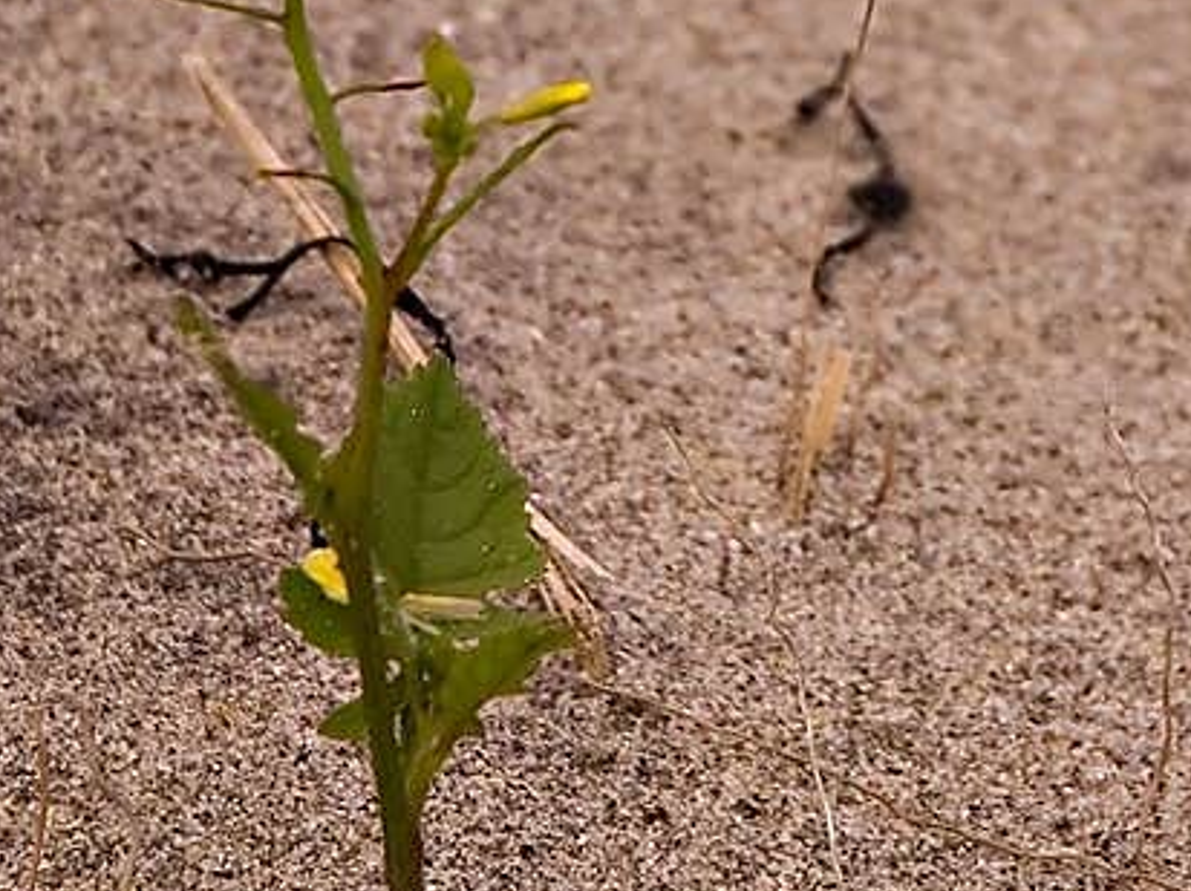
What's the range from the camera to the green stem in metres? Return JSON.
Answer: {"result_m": 0.439}
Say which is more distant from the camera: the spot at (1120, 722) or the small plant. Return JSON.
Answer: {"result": "spot at (1120, 722)"}
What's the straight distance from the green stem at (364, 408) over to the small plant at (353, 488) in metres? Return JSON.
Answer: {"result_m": 0.009}
